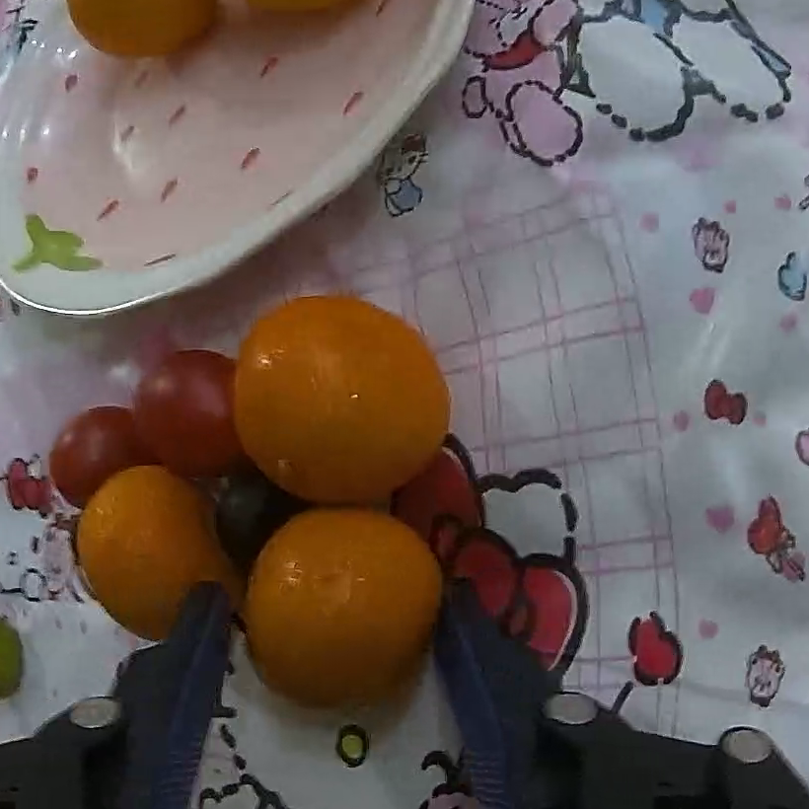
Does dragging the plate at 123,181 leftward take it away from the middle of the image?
yes
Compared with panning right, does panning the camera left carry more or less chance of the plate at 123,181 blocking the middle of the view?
more
